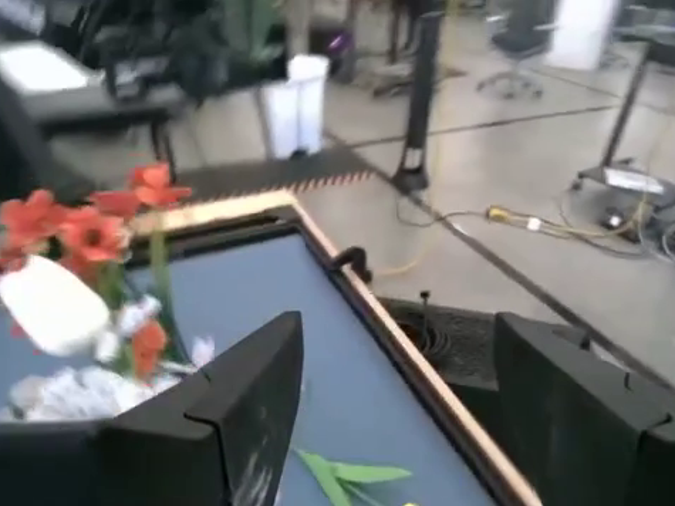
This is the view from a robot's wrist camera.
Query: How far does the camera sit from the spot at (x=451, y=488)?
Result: Looks like 18.2 inches.
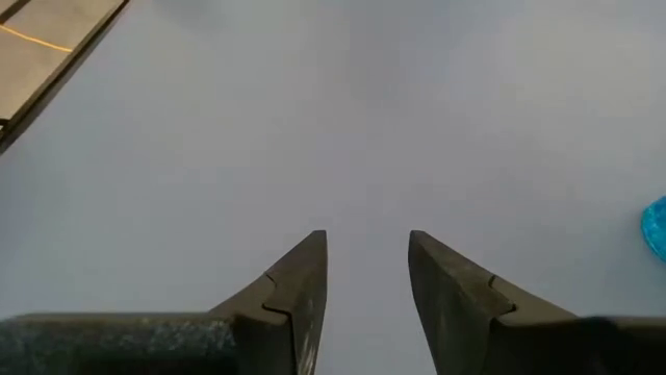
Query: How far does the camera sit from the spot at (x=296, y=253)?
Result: Looks like 3.4 inches.
